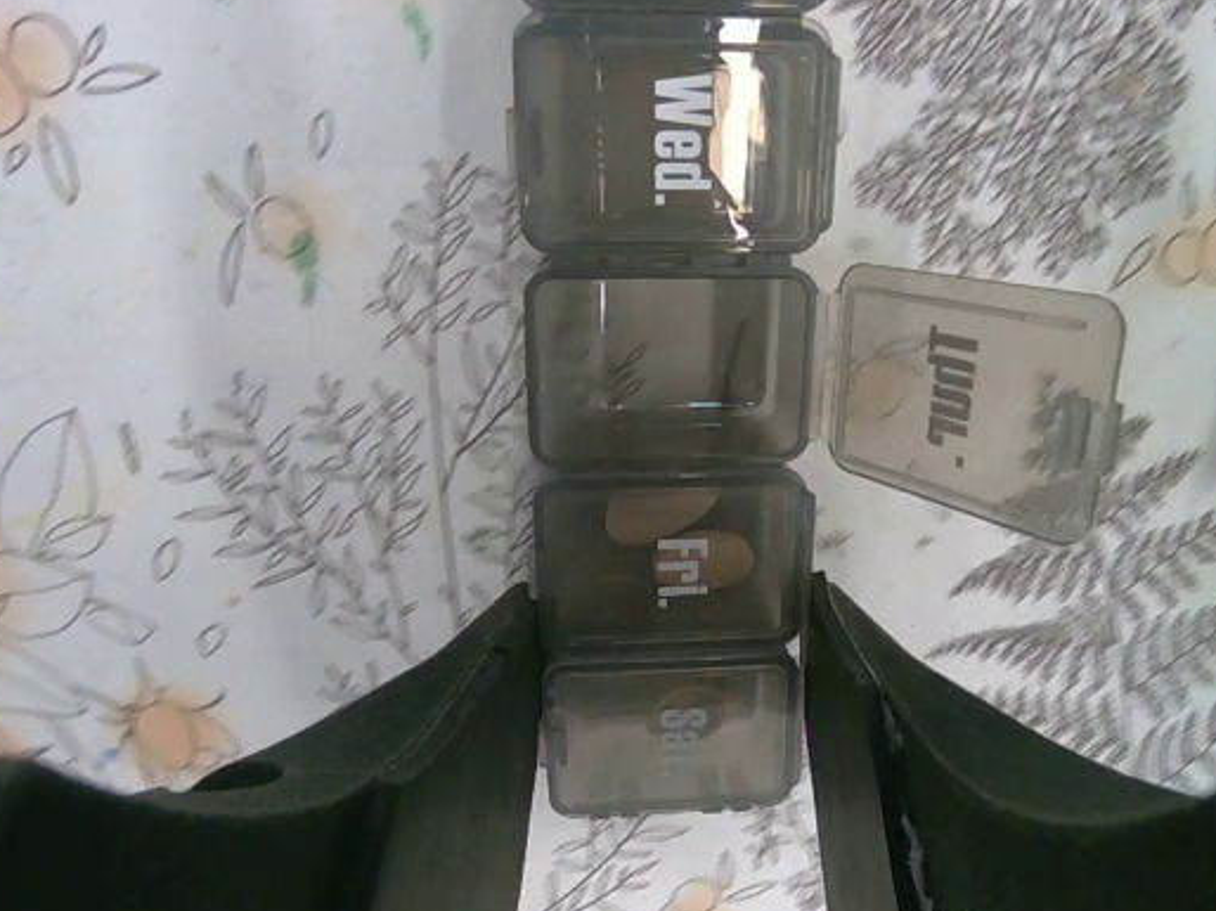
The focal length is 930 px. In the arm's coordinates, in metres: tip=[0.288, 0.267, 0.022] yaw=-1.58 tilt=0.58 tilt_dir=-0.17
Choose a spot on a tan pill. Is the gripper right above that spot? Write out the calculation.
Tan pill: at (639, 519)
Going straight down, the gripper lands at: (675, 603)
Error right in the picture ≈ -0.006 m
Error up in the picture ≈ 0.020 m
Picture right, in the arm's axes = (cos(yaw), sin(yaw)) = (cos(-1.58), sin(-1.58)) = (-0.009, -1.000)
Picture up, in the arm's axes = (-sin(yaw), cos(yaw)) = (1.000, -0.009)
Move = error right * picture right + error up * picture up = -0.006 * (-0.009, -1.000) + 0.020 * (1.000, -0.009) = (0.020, 0.006) m
New position = tip + move = (0.288, 0.267) + (0.020, 0.006) = (0.308, 0.273) m
Distance to move = sqrt(0.020^2 + 0.006^2) = 0.021 m
Lined up (within 0.02 m)? 0.021 >= 0.02, so no
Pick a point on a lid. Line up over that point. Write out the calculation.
Lid: at (971, 391)
Going straight down, the gripper lands at: (675, 603)
Error right in the picture ≈ 0.042 m
Error up in the picture ≈ 0.035 m
Picture right, in the arm's axes = (cos(yaw), sin(yaw)) = (cos(-1.58), sin(-1.58)) = (-0.009, -1.000)
Picture up, in the arm's axes = (-sin(yaw), cos(yaw)) = (1.000, -0.009)
Move = error right * picture right + error up * picture up = 0.042 * (-0.009, -1.000) + 0.035 * (1.000, -0.009) = (0.035, -0.042) m
New position = tip + move = (0.288, 0.267) + (0.035, -0.042) = (0.323, 0.225) m
Distance to move = sqrt(0.035^2 + (-0.042)^2) = 0.055 m
Lined up to begin with (within 0.02 m)? 0.055 >= 0.02, so no
